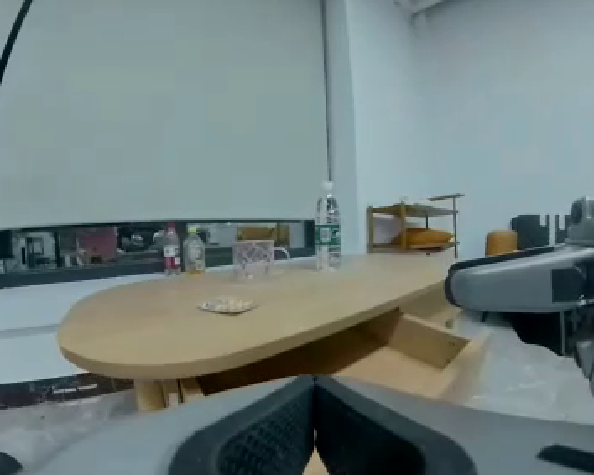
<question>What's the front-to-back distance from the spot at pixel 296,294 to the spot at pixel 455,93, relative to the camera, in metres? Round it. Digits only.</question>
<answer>1.42</answer>
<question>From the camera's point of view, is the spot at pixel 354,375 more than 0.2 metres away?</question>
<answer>Yes.</answer>
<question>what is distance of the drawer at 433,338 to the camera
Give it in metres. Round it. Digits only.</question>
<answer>0.33</answer>
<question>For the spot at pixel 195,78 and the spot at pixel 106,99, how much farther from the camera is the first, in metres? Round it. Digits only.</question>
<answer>0.23</answer>
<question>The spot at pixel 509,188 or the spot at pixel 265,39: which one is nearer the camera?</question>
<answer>spot at pixel 265,39</answer>
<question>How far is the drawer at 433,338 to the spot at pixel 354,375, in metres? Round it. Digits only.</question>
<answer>0.13</answer>
